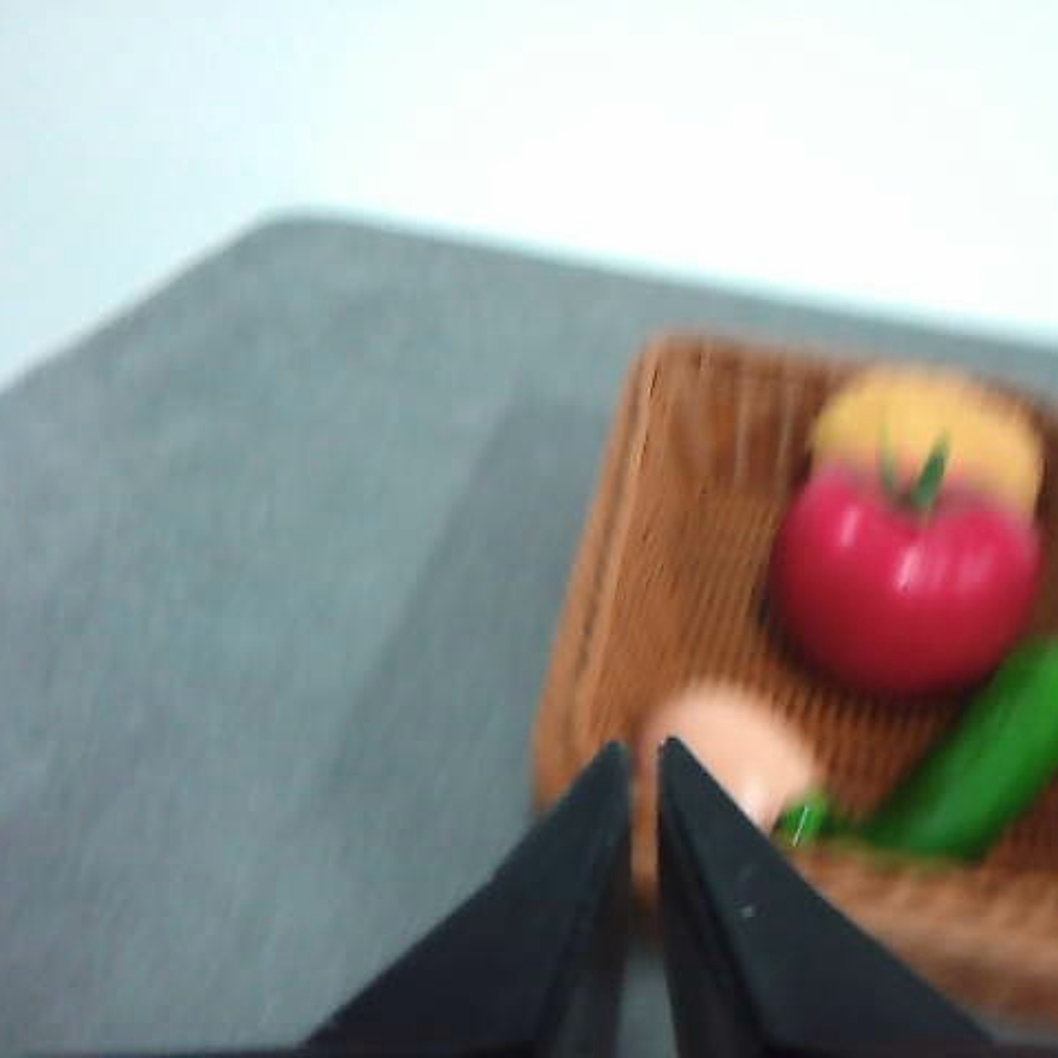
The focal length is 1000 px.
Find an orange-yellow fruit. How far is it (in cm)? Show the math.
Location: (926, 426)
Edges: (826, 406), (1044, 459)
Size in pixels = √((1044 − 826)² + (459 − 406)²) = 224 px
Physical size ≈ 9.4 cm
Distance = focal length × physical size / size in pixels = 1000 × 9.4 / 224 = 42.0 cm
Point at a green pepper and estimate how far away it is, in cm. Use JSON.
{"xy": [997, 743], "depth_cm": 29.1}
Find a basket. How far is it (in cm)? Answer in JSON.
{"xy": [673, 554], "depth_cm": 38.6}
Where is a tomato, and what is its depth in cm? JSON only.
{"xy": [904, 578], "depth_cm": 32.4}
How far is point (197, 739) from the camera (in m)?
0.292
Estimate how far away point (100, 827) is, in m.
0.261
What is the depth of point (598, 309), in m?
0.682
